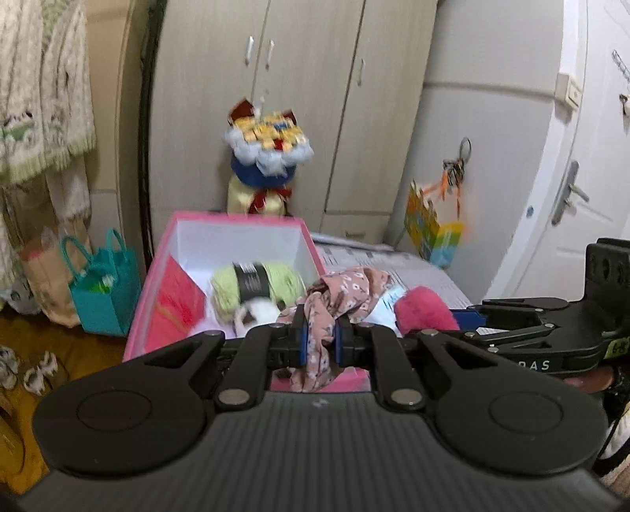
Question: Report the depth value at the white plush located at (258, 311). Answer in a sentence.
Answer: From where the picture was taken, the white plush located at (258, 311) is about 32.7 cm away.

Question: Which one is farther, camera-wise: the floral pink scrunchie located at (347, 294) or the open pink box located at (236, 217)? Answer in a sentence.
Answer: Out of the floral pink scrunchie located at (347, 294) and the open pink box located at (236, 217), the one further from the camera is the open pink box.

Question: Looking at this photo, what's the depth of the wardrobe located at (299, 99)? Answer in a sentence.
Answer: In this image, the depth of the wardrobe located at (299, 99) is roughly 97.5 cm.

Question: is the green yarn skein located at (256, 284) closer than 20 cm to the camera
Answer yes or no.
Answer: No

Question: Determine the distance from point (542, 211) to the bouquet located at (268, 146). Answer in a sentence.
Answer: The direct distance between point (542, 211) and the bouquet located at (268, 146) works out to 84.2 cm.

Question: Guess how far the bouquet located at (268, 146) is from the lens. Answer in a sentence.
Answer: In camera coordinates, the bouquet located at (268, 146) has a depth of 76.5 cm.

